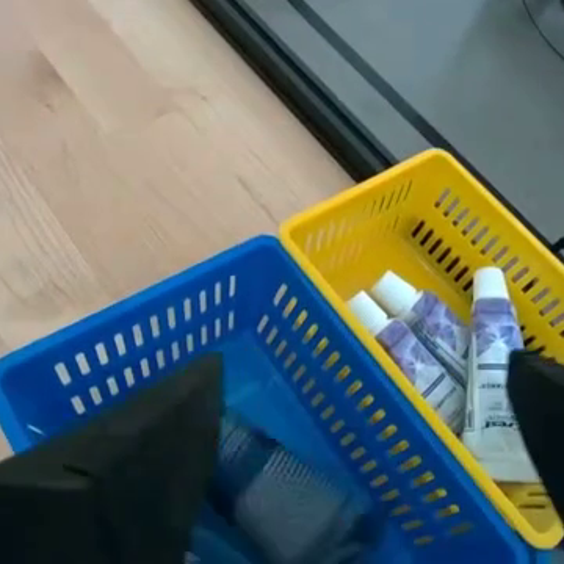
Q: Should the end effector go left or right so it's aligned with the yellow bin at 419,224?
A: Right.
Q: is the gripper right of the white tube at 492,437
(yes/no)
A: No.
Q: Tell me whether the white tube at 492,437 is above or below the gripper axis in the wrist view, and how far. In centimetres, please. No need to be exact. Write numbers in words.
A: Down eight centimetres.
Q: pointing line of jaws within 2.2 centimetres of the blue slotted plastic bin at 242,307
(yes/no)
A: No.
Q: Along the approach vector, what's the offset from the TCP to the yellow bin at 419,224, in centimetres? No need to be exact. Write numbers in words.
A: Eighteen centimetres.
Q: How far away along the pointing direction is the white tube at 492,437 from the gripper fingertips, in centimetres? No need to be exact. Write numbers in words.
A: Eight centimetres.
